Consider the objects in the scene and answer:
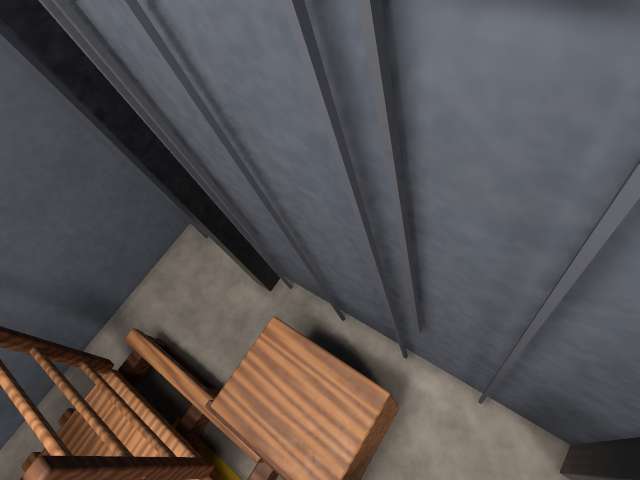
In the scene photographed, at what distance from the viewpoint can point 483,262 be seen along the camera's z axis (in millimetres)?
752

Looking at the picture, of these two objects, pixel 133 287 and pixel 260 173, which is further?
pixel 133 287

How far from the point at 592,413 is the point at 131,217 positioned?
7.730 feet

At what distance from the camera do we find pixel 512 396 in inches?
58.53

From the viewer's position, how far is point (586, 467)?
4.273 feet

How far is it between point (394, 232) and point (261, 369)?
1.012 m

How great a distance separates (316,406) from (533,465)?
0.939 m

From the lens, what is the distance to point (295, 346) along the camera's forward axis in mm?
1626

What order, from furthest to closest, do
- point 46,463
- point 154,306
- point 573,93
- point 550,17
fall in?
point 154,306, point 46,463, point 573,93, point 550,17

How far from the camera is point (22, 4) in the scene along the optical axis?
89.8 centimetres

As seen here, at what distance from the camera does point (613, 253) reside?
522 millimetres

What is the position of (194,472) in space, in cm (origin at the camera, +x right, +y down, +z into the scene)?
(-47.2, 87.5, 146.2)

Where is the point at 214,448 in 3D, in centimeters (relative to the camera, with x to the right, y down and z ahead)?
(-53.0, 104.7, 195.1)

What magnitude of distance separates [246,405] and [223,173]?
92.8 centimetres

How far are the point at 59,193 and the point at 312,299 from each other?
1412mm

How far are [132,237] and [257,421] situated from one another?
145.8cm

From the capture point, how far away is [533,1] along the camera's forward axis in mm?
328

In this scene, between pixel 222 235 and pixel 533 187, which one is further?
pixel 222 235

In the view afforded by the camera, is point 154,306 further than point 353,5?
Yes

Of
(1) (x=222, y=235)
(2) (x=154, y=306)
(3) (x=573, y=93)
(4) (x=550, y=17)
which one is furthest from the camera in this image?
(2) (x=154, y=306)

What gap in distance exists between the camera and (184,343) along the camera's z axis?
228.1cm

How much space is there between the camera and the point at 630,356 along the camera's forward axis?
2.362 ft

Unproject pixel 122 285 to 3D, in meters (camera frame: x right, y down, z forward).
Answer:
(-1.261, 0.290, 2.480)
